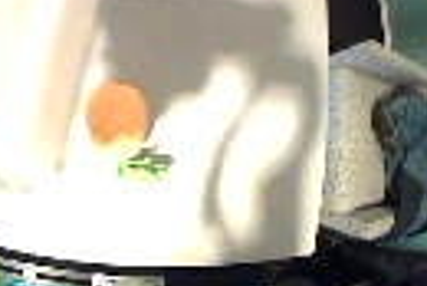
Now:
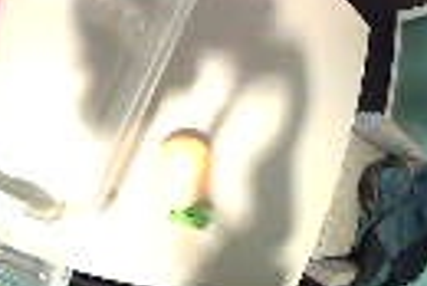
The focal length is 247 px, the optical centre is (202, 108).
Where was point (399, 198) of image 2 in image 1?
[419, 127]
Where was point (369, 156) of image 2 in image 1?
[375, 90]
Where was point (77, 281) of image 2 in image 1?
[58, 273]
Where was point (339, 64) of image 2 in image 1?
out of view
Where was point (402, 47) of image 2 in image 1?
out of view
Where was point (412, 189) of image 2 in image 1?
out of view
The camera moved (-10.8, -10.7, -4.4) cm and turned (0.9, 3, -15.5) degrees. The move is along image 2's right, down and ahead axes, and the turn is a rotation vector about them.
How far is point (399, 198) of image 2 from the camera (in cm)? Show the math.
Same point in image 1: (419, 127)
Lens distortion: too large to triangulate
Estimated depth ≈ 106.3 cm
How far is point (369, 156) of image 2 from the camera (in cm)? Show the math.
Same point in image 1: (375, 90)
Lens distortion: too large to triangulate
Estimated depth ≈ 116.6 cm
